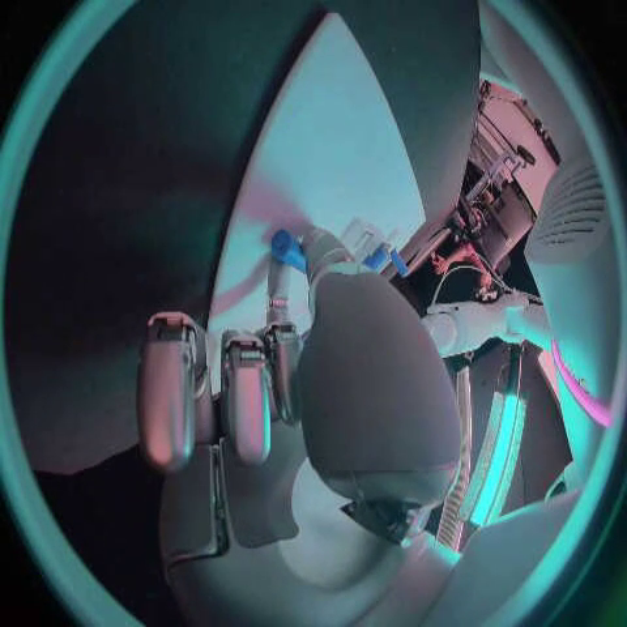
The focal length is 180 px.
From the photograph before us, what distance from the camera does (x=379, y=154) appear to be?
95 millimetres

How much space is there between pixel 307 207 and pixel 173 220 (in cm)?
7.3

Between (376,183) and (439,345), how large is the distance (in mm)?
382

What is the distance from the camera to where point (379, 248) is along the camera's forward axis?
0.578ft

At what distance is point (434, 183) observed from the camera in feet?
0.634

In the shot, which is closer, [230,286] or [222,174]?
[222,174]

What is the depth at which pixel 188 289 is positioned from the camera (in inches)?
3.45

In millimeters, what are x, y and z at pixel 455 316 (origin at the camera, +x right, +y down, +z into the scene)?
(379, 10, 366)

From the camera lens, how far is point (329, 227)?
0.130m

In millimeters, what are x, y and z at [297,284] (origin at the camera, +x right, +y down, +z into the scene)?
(-12, -22, 174)

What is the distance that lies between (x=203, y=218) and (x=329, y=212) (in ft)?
0.269

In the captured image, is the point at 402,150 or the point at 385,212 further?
the point at 385,212

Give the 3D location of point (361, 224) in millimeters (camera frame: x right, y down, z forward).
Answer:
(46, -63, 146)

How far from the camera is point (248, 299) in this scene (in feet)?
0.451

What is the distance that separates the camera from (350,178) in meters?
0.099

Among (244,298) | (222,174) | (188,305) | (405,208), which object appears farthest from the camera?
(405,208)

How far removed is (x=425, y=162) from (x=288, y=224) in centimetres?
16.1

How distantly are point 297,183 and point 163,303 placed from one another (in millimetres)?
91

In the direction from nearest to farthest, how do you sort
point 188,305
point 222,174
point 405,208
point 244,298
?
point 222,174
point 188,305
point 244,298
point 405,208

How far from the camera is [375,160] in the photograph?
0.317ft

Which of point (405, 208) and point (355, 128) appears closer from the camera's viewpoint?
point (355, 128)

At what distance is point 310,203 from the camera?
98mm

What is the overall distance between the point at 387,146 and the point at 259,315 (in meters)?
0.157
